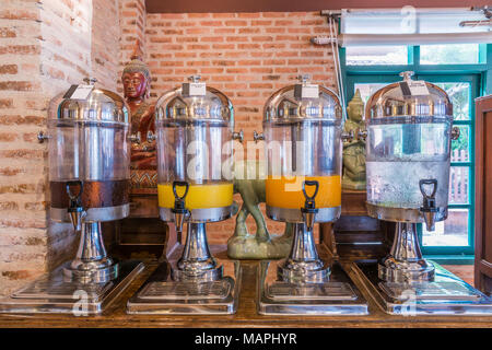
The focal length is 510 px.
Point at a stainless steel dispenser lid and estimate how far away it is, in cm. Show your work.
Location: (408, 102)
Edge pixels: (366, 105), (449, 100)
Size in pixels = sqrt((449 - 366)**2 + (105 - 100)**2) = 83 px
Real size ~ 20.6 cm
Depth = focal length * real size / size in pixels = 510 * 20.6 / 83 = 126.6 cm
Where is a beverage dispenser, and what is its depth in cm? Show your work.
Location: (305, 197)
Edge pixels: (301, 77), (307, 313)
Size in pixels = sqrt((307 - 301)**2 + (313 - 77)**2) = 236 px
Real size ~ 59.7 cm
Depth = focal length * real size / size in pixels = 510 * 59.7 / 236 = 129.0 cm
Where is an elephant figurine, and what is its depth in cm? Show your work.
Location: (252, 208)
Edge pixels: (245, 161), (262, 258)
Size in pixels = sqrt((262 - 245)**2 + (258 - 161)**2) = 98 px
Real size ~ 28.9 cm
Depth = focal length * real size / size in pixels = 510 * 28.9 / 98 = 150.4 cm
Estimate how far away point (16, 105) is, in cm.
139.3
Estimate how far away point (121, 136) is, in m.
1.376
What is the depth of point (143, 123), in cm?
163.5
